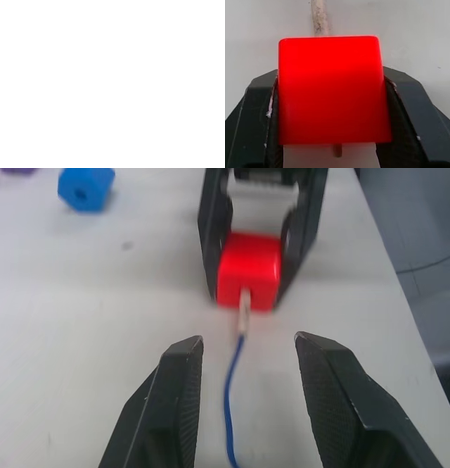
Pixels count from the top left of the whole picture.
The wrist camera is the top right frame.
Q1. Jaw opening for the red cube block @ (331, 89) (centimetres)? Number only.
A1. 2.9

